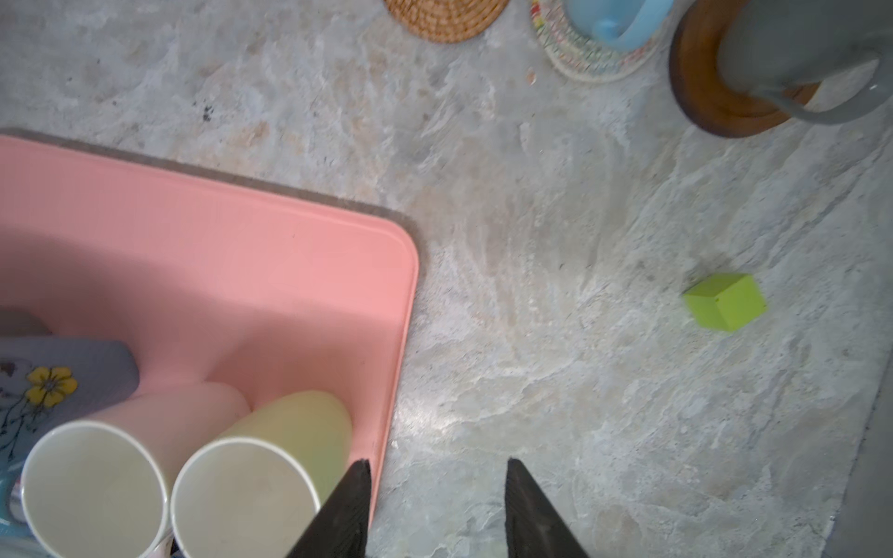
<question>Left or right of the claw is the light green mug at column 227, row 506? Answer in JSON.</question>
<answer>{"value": "left"}</answer>
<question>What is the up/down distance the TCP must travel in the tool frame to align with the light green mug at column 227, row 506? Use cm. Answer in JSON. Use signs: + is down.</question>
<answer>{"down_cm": 11.0}</answer>
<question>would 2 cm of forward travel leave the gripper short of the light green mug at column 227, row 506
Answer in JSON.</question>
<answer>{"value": true}</answer>
